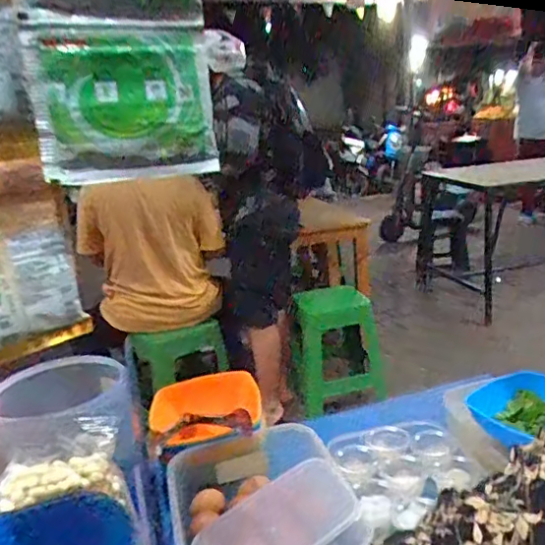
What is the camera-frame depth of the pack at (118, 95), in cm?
32.3
